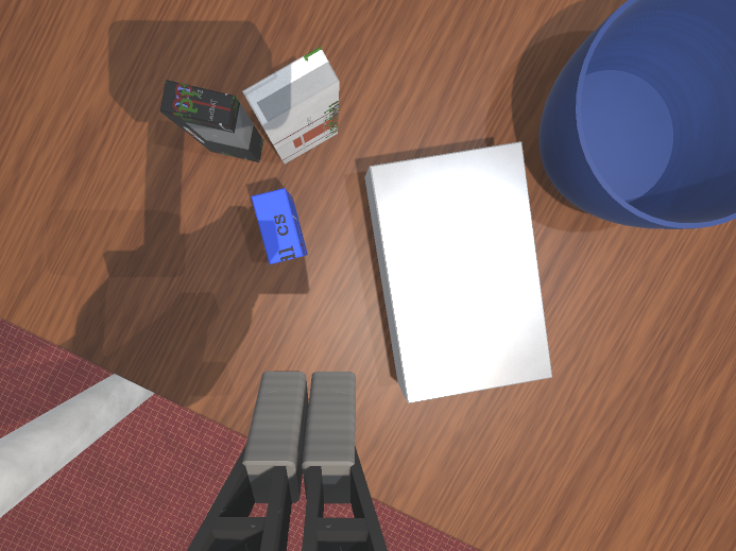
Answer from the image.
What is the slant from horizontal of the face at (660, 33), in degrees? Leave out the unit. 76
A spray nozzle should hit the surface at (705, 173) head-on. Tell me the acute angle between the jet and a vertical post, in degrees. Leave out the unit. 75
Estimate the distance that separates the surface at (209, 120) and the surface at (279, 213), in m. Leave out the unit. 0.062
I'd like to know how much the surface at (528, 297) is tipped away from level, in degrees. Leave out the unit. 0
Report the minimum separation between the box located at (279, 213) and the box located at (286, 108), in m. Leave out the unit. 0.023
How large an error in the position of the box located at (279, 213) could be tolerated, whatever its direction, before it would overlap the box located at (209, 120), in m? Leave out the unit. 0.028
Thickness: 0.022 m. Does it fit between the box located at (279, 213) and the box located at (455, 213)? Yes.
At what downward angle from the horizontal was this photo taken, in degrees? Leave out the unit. 84
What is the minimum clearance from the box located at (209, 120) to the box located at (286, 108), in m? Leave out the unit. 0.005
